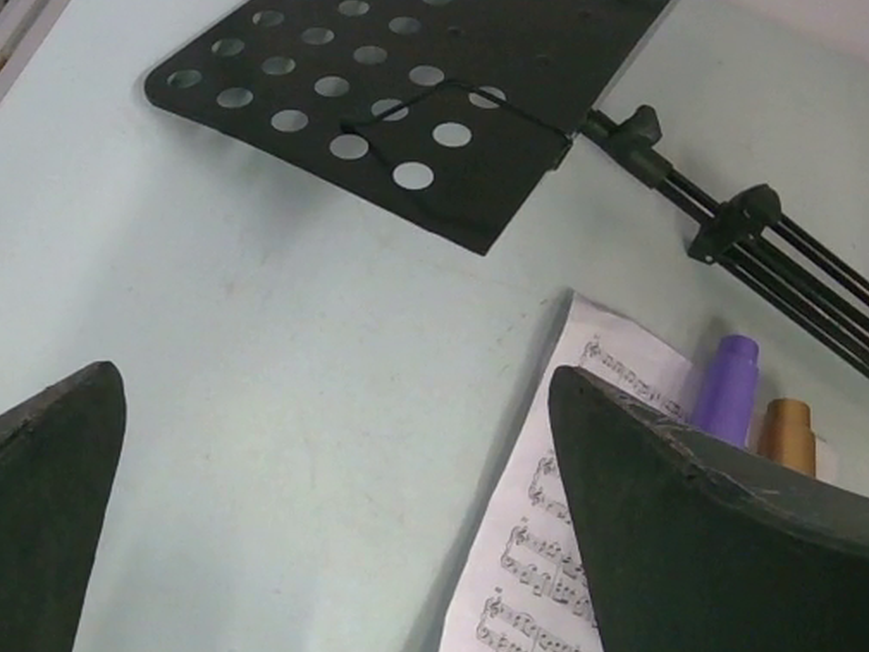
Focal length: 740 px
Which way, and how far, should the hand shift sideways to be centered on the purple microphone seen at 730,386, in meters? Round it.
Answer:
0.25m right, more or less.
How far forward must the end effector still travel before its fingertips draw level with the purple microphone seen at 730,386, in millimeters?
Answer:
I'd say 169mm.
